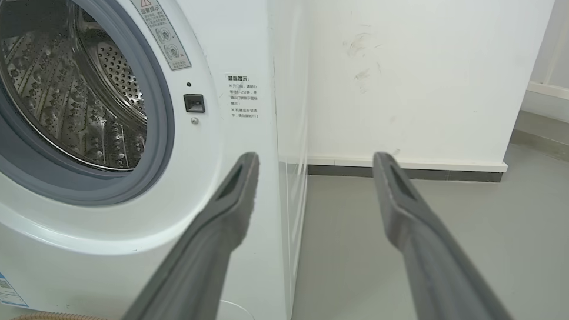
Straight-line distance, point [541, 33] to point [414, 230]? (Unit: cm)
roughly 102.1 cm
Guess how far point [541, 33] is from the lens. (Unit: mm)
It's about 727 mm away.
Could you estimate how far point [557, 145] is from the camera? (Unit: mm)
Its depth is about 1087 mm.
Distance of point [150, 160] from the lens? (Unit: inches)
15.9 in or so.
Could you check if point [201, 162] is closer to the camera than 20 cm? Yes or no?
no
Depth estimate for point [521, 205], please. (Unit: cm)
The depth is 85.5 cm.
